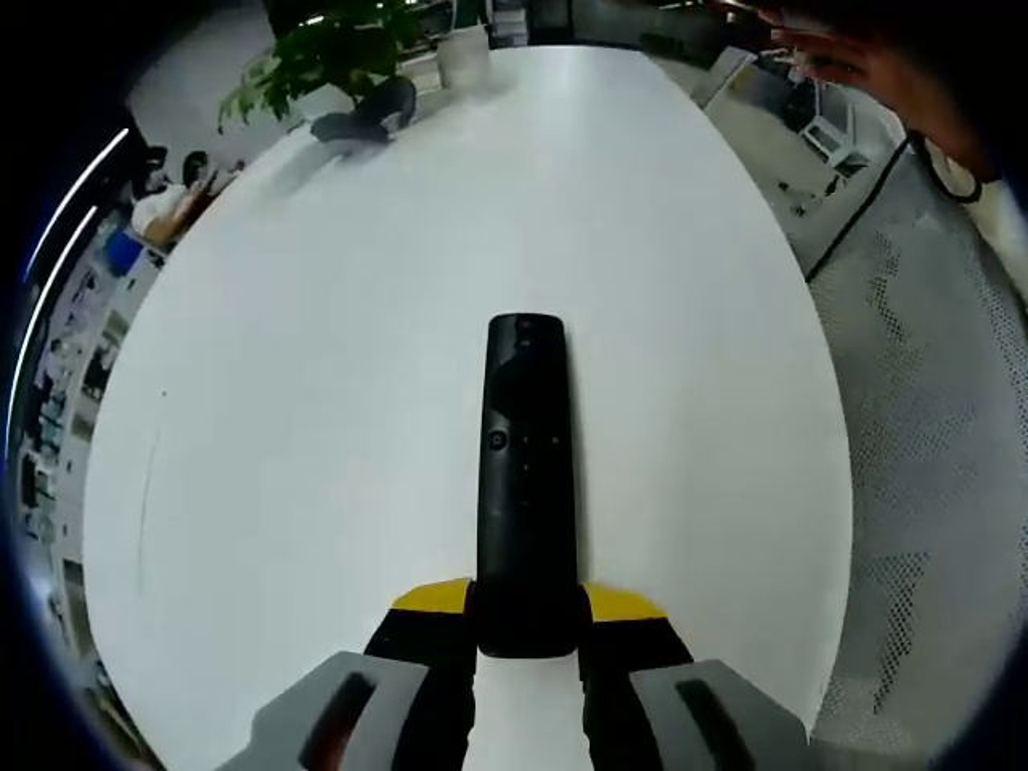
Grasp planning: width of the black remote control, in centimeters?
roughly 3.5 cm
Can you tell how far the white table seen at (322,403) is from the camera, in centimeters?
roughly 17.5 cm
